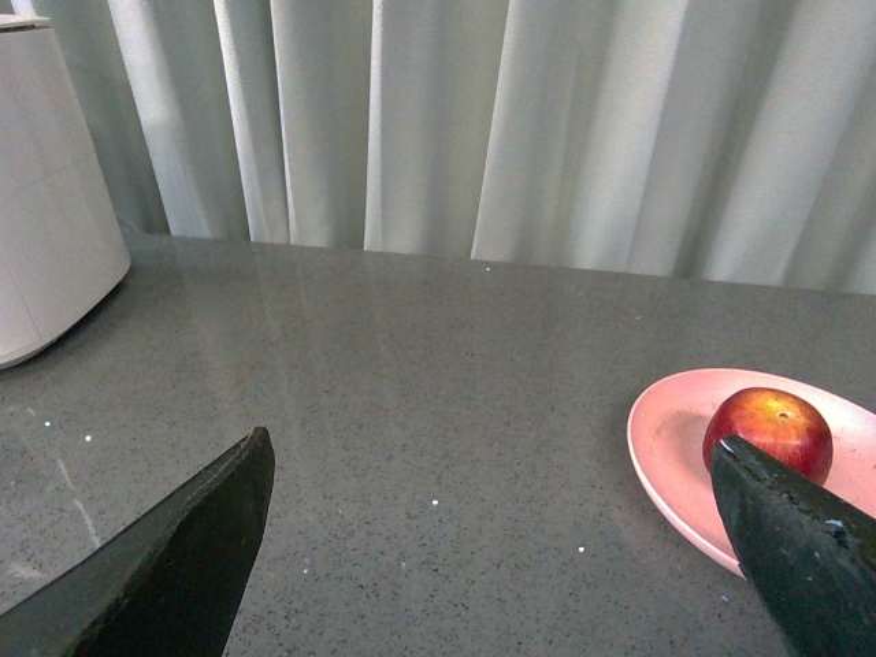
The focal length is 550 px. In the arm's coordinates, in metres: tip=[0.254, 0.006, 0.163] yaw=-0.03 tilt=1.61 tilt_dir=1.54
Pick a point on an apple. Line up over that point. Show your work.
Apple: pixel (780, 423)
Spot straight below the gripper: below the picture
Error right in the picture ~ 0.227 m
Error up in the picture ~ 0.215 m
Picture right, in the arm's axes = (cos(yaw), sin(yaw)) = (cos(-0.03), sin(-0.03)) = (1.000, -0.030)
Picture up, in the arm's axes = (-sin(yaw), cos(yaw)) = (0.030, 1.000)
Move = error right * picture right + error up * picture up = 0.227 * (1.000, -0.030) + 0.215 * (0.030, 1.000) = (0.233, 0.208) m
New position = tip + move = (0.254, 0.006) + (0.233, 0.208) = (0.487, 0.214) m
Length of the move = sqrt(0.233**2 + 0.208**2) = 0.312 m
Lined up to begin with (within 0.02 m)? 0.312 >= 0.02, so no
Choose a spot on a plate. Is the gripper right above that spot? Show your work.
Plate: pixel (671, 414)
Spot straight below the gripper: below the picture
Error right in the picture ~ 0.199 m
Error up in the picture ~ 0.304 m
Picture right, in the arm's axes = (cos(yaw), sin(yaw)) = (cos(-0.03), sin(-0.03)) = (1.000, -0.030)
Picture up, in the arm's axes = (-sin(yaw), cos(yaw)) = (0.030, 1.000)
Move = error right * picture right + error up * picture up = 0.199 * (1.000, -0.030) + 0.304 * (0.030, 1.000) = (0.208, 0.298) m
New position = tip + move = (0.254, 0.006) + (0.208, 0.298) = (0.462, 0.304) m
Length of the move = sqrt(0.208**2 + 0.298**2) = 0.363 m
Lined up (within 0.02 m)? 0.363 >= 0.02, so no
